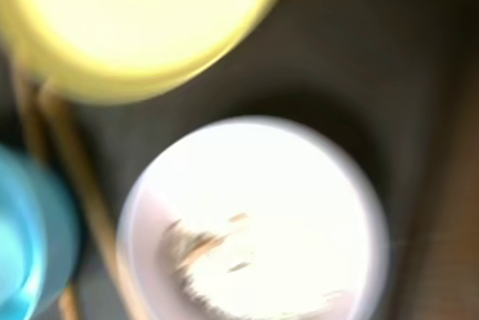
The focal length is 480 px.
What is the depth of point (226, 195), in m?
0.259
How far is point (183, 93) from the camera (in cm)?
27.4
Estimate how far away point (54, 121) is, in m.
0.291
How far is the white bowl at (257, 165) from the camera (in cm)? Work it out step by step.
Physical size: about 13.5 cm
Edges: (140, 297), (375, 196)
Size in pixels = sqrt((375 - 140)^2 + (297 - 196)^2) = 256 px
Depth = focal length * physical size / size in pixels = 480 * 13.5 / 256 = 25.3 cm
